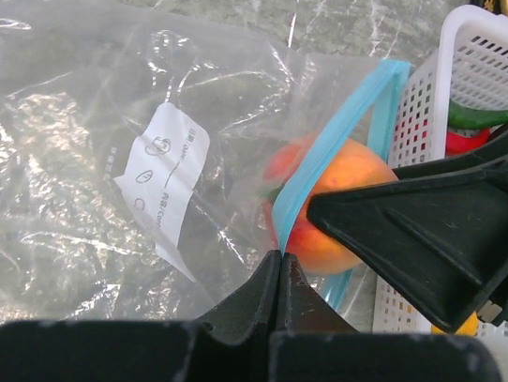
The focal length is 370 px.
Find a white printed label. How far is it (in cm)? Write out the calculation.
Location: (167, 158)
Endpoints: (118, 185), (192, 193)
Size in pixels = √((192 − 118)² + (193 − 185)²) = 74 px
Actual size ≈ 5.4 cm
Distance = focal length × actual size ÷ size in pixels = 370 × 5.4 ÷ 74 = 27.0 cm
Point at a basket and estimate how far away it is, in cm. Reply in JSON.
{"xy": [499, 65], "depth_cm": 35.5}
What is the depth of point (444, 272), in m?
0.148
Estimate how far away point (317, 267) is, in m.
0.182
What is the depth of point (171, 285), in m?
0.289
